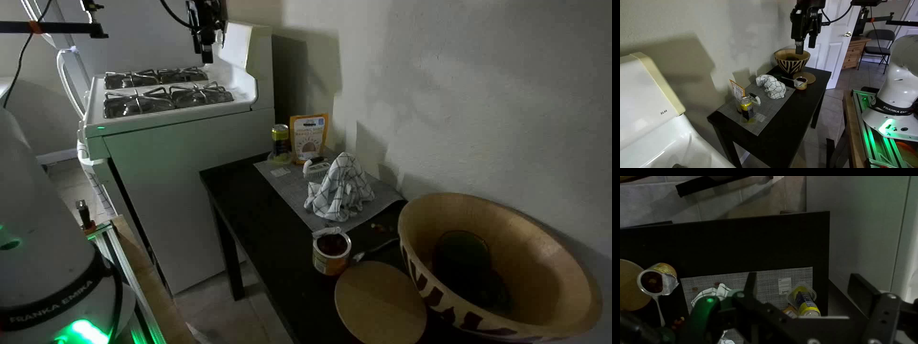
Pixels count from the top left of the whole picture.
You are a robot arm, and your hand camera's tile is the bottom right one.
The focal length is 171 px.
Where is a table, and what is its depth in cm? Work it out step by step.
Position in the image: (725, 250)
Endpoints: (633, 261), (828, 263)
Span in pixels = √((828 − 633)² + (263 − 261)²) = 195 px
Real span ≈ 63.2 cm
Distance from the camera = focal length × real span / span in pixels = 171 × 63.2 / 195 = 55.4 cm
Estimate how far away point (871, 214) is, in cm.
53.4
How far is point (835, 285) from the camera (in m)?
0.891
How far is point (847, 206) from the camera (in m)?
0.668
